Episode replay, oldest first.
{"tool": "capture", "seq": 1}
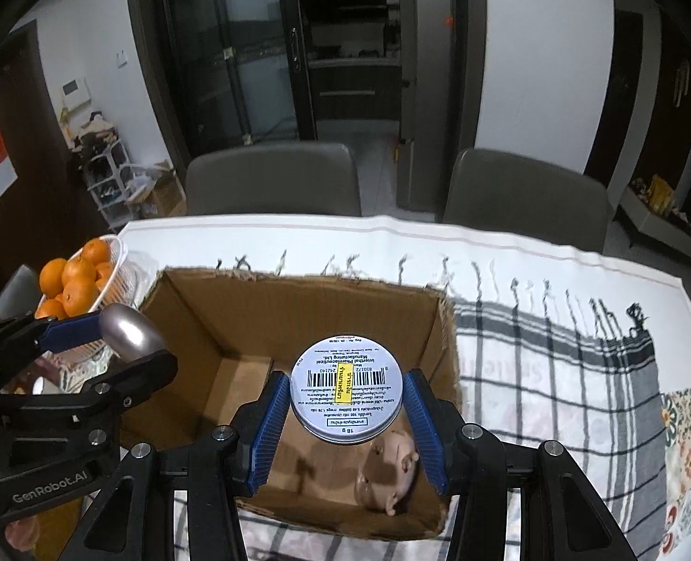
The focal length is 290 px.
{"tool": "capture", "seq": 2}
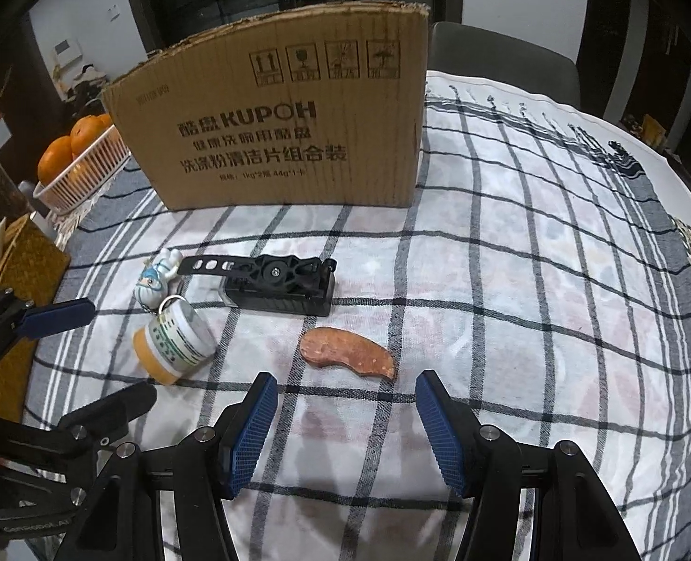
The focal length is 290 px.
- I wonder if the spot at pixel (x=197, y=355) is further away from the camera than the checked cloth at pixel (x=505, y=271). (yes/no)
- No
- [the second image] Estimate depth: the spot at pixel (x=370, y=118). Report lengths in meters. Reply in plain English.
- Along the camera's viewing axis, the spot at pixel (x=370, y=118) is 0.152 m out.
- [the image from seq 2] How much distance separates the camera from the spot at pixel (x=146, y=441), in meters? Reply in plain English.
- From the lens, the spot at pixel (x=146, y=441) is about 0.134 m away.
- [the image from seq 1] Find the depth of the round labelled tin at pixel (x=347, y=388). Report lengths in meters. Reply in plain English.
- The round labelled tin at pixel (x=347, y=388) is at a depth of 0.113 m.
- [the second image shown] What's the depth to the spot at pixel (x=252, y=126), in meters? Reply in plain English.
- Along the camera's viewing axis, the spot at pixel (x=252, y=126) is 0.162 m out.
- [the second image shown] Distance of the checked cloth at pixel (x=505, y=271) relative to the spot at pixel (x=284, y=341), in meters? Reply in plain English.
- Straight-line distance, the spot at pixel (x=284, y=341) to the checked cloth at pixel (x=505, y=271): 0.156 m.
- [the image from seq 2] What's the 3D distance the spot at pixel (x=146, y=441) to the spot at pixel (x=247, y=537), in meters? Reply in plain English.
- A string stretched from the spot at pixel (x=146, y=441) to the spot at pixel (x=247, y=537) would measure 0.091 m.
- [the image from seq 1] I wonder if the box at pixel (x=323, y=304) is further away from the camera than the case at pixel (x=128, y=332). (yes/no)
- Yes
